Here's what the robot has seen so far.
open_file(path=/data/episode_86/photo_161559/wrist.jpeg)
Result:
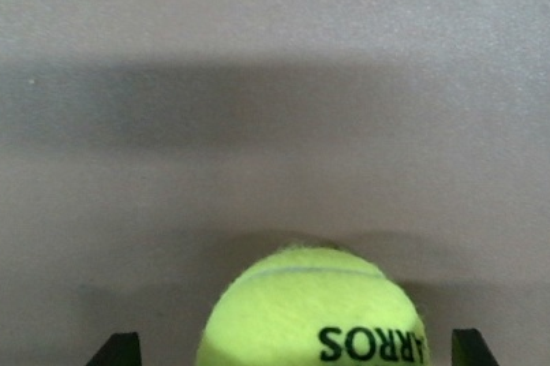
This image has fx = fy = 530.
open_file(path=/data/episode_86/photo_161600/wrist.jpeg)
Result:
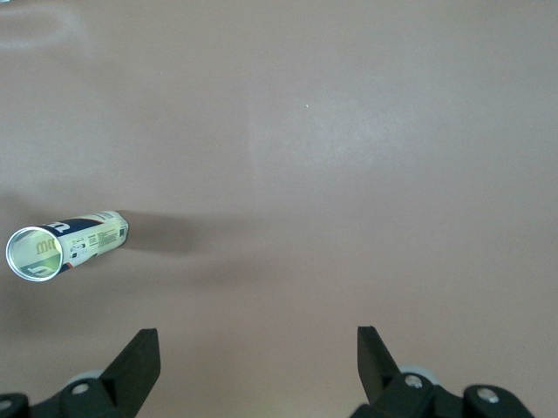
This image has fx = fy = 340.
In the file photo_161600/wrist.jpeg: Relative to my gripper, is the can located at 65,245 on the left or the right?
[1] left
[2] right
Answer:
1
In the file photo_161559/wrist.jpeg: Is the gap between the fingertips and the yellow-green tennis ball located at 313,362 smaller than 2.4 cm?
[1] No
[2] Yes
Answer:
1
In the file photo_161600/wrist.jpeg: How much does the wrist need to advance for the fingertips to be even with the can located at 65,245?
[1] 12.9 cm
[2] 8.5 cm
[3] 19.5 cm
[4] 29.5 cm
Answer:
4
